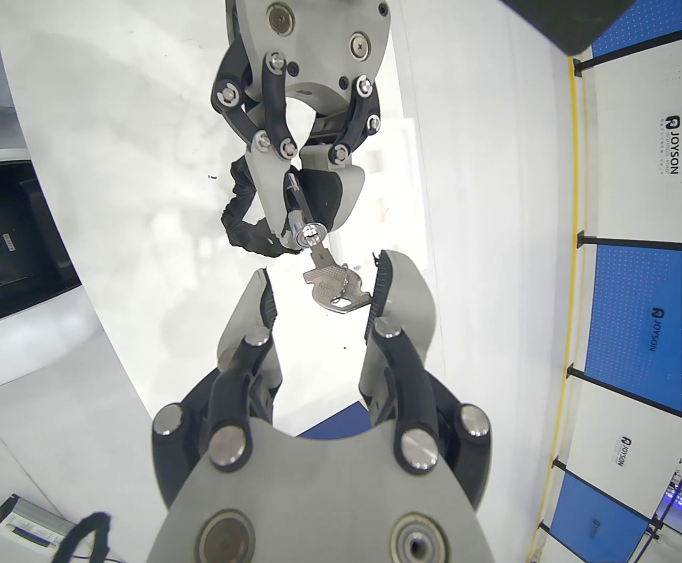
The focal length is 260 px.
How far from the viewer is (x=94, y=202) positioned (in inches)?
13.06

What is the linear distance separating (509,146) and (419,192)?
160.6cm

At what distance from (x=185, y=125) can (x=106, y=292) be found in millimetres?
267

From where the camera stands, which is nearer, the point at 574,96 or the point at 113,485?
the point at 113,485

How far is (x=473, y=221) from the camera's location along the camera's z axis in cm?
155.9

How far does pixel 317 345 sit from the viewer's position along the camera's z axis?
0.522m

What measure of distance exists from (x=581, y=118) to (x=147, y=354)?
323.2 centimetres

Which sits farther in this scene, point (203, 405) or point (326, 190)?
point (326, 190)

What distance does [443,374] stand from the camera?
1.669m

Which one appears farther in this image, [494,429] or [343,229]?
[494,429]

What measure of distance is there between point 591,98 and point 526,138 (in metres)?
1.088

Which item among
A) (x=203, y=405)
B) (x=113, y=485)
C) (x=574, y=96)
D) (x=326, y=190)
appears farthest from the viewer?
(x=574, y=96)

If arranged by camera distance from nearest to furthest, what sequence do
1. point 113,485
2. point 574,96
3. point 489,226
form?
point 113,485 → point 489,226 → point 574,96

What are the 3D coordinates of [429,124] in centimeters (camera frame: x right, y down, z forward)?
(51.4, -75.5, 129.3)

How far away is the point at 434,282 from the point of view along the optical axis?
149.4 centimetres

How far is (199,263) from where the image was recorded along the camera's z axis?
403 millimetres

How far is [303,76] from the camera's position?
0.369ft

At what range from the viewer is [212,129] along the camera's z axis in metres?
0.378

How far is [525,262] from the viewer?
1.903 m

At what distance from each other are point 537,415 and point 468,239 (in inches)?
93.04

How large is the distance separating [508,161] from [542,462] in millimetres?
3613

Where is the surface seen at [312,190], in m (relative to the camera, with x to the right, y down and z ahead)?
(-0.012, -0.048, 0.155)

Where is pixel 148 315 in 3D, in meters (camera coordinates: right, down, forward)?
(-0.278, 0.070, 0.383)
